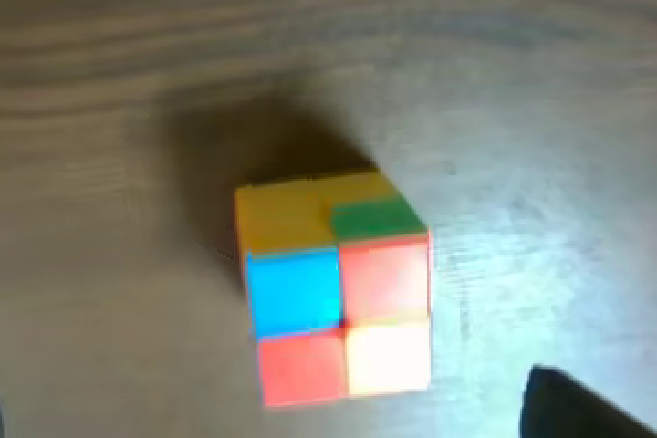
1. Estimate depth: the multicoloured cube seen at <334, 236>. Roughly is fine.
From the viewpoint of this photo, the multicoloured cube seen at <334, 236> is 0.16m away.
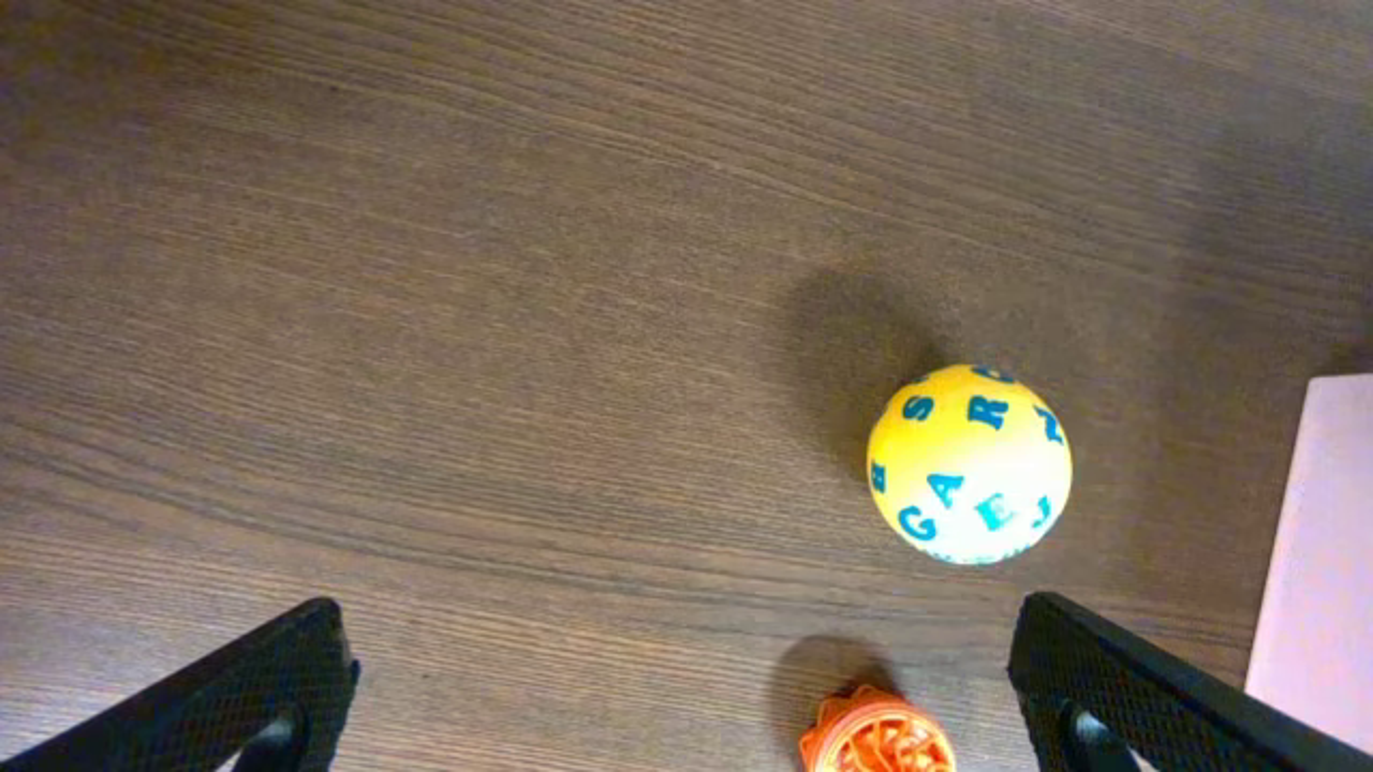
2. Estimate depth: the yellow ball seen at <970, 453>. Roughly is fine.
From the viewpoint of this photo, the yellow ball seen at <970, 453> is 0.21m away.
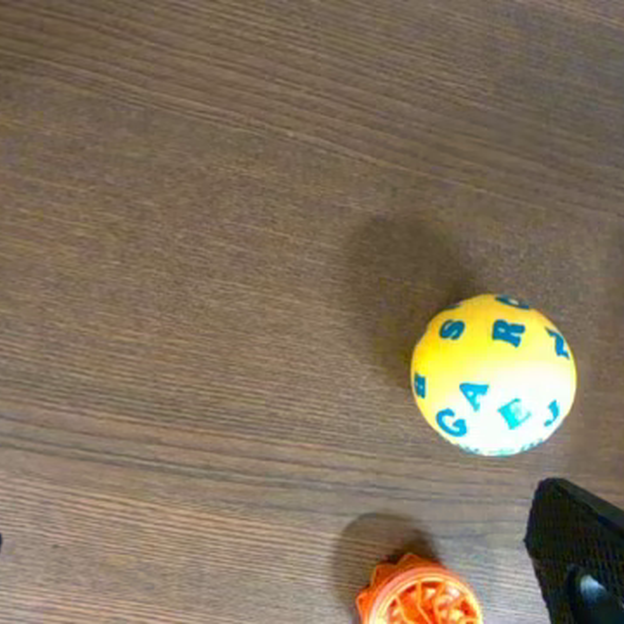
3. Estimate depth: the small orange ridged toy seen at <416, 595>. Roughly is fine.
From the viewpoint of this photo, the small orange ridged toy seen at <416, 595> is 0.24m away.
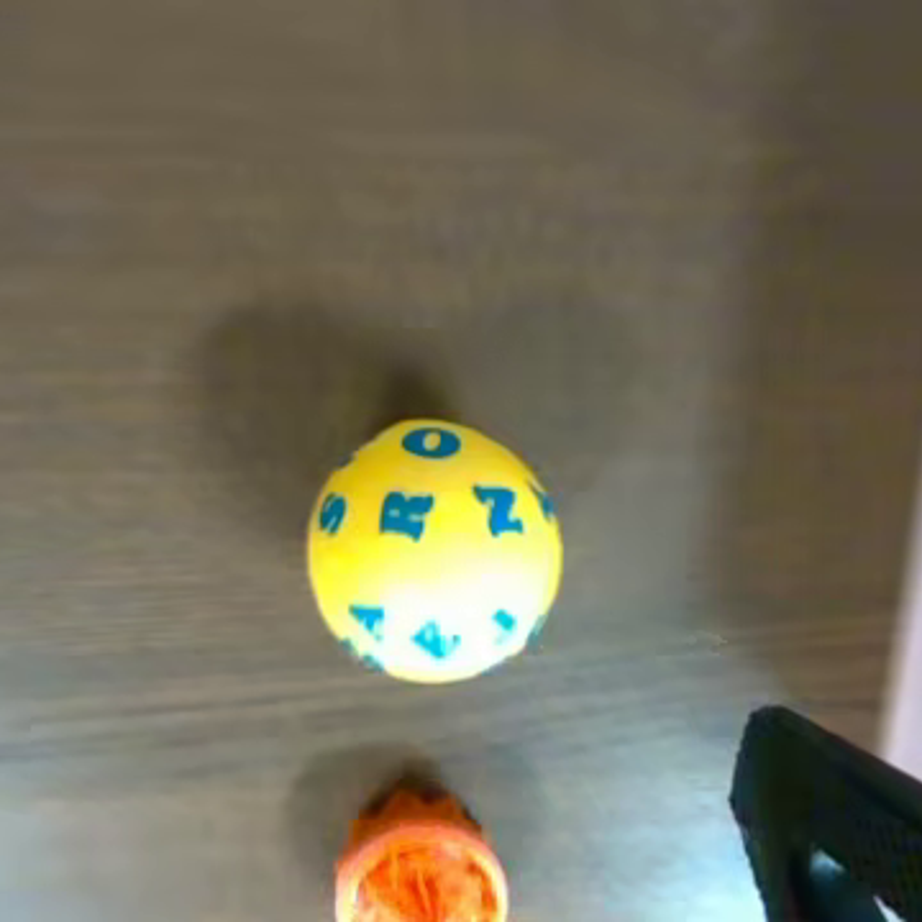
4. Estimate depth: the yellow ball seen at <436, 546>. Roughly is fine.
From the viewpoint of this photo, the yellow ball seen at <436, 546> is 0.19m away.
